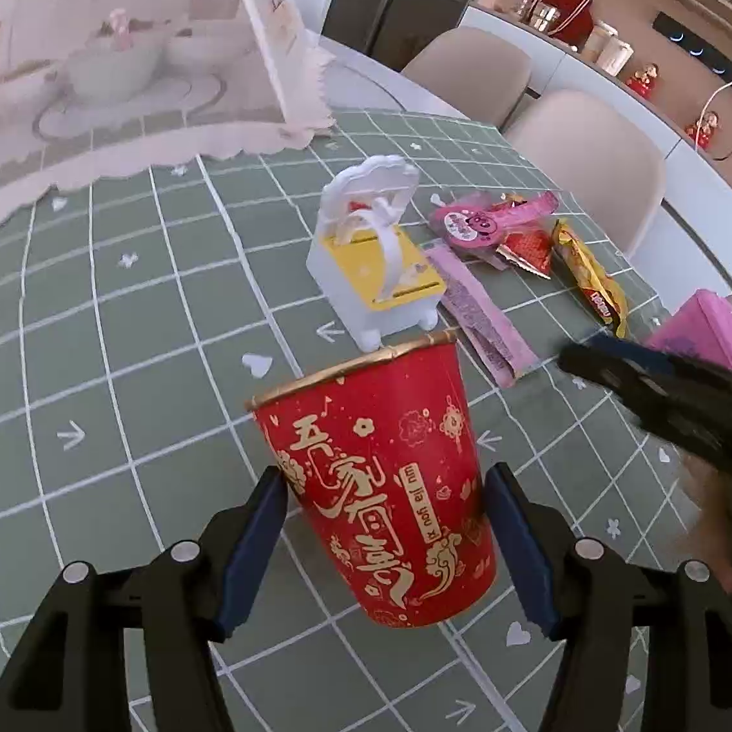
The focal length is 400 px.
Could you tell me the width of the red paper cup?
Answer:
The red paper cup: about 50 millimeters.
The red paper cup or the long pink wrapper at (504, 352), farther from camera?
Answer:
Looks like the long pink wrapper.
